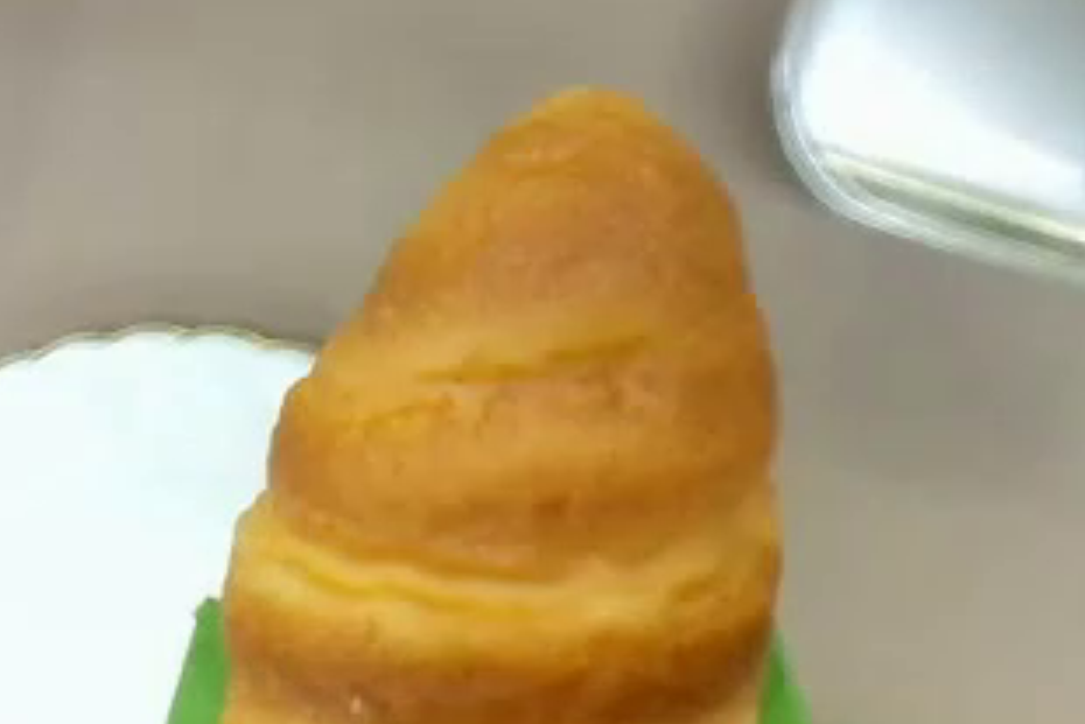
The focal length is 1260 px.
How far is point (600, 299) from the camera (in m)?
0.105
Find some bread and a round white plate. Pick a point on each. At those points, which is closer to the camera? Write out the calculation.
Bread: at (502, 589), depth ≈ 10.3 cm
Round white plate: at (26, 554), depth ≈ 32.3 cm
Depths: 10.3 < 32.3
Closer to the camera: bread
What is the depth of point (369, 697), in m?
0.103
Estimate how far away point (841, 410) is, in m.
0.310
